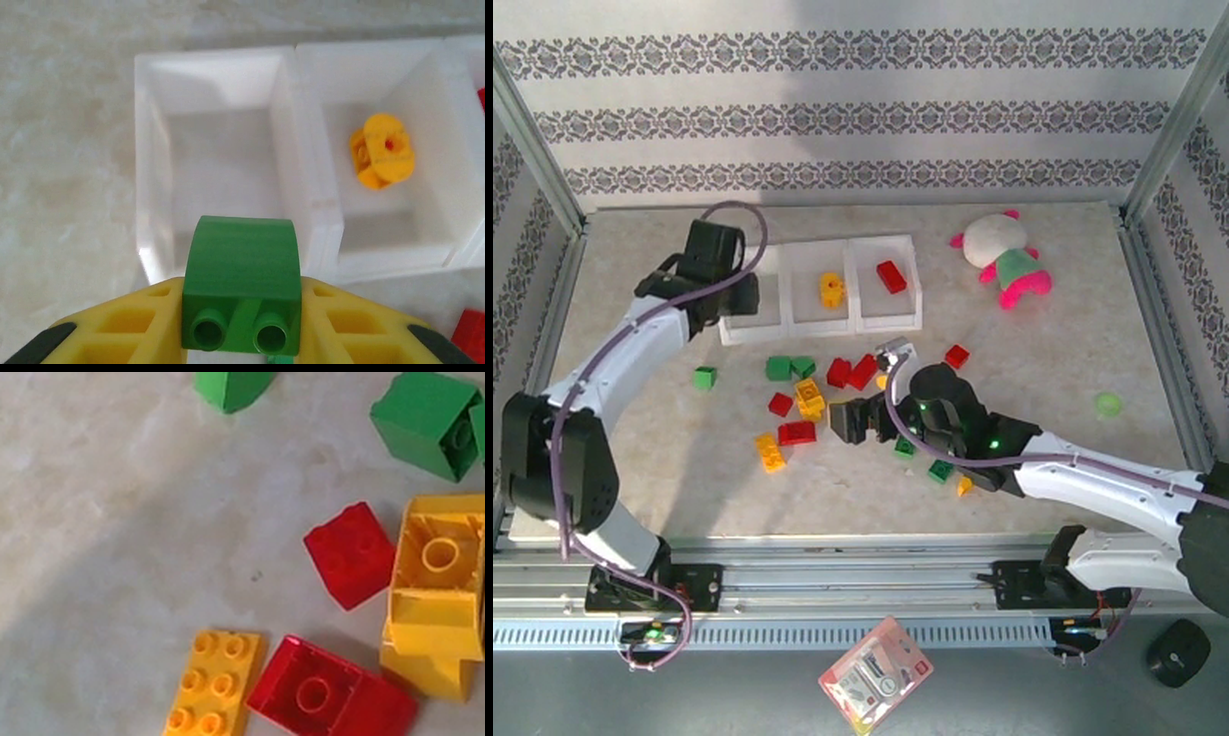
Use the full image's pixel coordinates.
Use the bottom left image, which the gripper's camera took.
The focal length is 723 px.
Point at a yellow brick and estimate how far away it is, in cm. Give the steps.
Position in the image: (438, 588)
Edges: (428, 695), (450, 495)
Size in pixels = sqrt((450 - 428)**2 + (695 - 495)**2) = 201 px
Real size ~ 7.4 cm
Depth = focal length * real size / size in pixels = 723 * 7.4 / 201 = 26.6 cm
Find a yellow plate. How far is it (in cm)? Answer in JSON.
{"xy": [209, 709], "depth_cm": 29.0}
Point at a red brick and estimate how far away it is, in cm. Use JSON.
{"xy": [334, 705], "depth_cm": 25.8}
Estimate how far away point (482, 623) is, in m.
0.243
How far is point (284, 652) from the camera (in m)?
0.279
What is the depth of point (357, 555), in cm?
29.1
